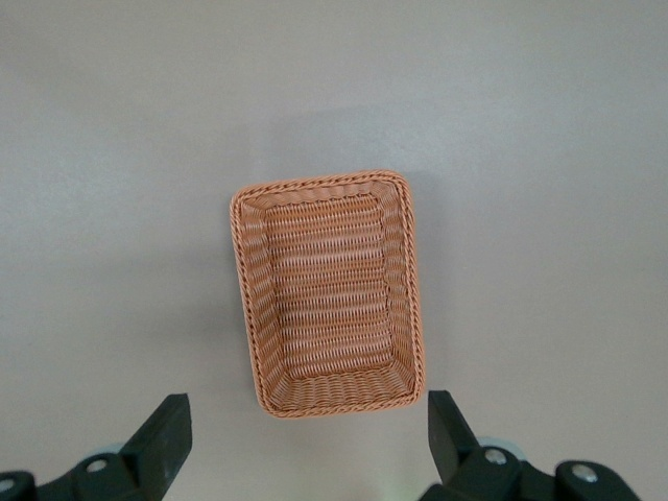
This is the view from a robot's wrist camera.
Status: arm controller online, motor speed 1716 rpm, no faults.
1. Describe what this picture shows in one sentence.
An empty, rectangular woven basket sits on a plain, light grey surface, with two black gripper fingers visible at the bottom of the view.
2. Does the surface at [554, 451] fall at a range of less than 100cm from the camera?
yes
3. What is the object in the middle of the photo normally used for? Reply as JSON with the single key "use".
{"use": "holding or storing items"}
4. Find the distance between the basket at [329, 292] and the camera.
60.8cm
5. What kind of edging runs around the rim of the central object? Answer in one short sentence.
The rim has a braided edging.
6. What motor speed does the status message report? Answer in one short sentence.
The reported motor speed is 1716 rpm.
